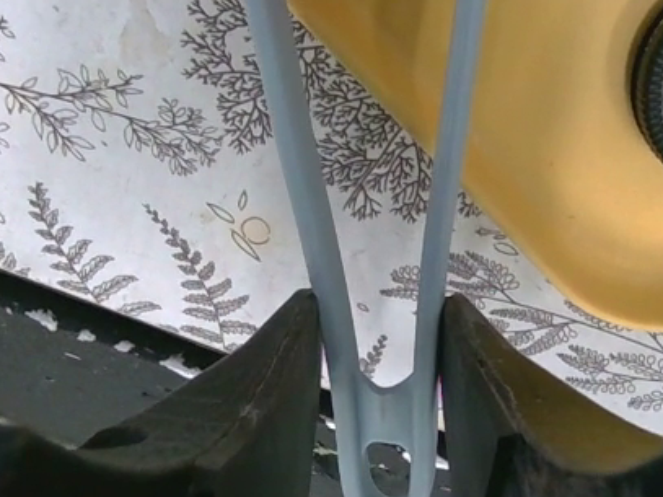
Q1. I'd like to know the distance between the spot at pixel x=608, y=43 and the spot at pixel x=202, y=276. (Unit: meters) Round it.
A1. Somewhere around 0.11 meters.

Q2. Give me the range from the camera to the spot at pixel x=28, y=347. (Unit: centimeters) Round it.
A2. Depth: 20 centimeters.

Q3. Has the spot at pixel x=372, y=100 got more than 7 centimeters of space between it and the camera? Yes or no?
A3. Yes.

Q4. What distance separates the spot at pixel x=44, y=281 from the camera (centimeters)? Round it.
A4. Maybe 19 centimeters.

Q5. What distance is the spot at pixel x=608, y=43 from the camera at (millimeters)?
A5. 142 millimeters.

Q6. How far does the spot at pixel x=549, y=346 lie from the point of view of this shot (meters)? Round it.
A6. Roughly 0.18 meters from the viewpoint.

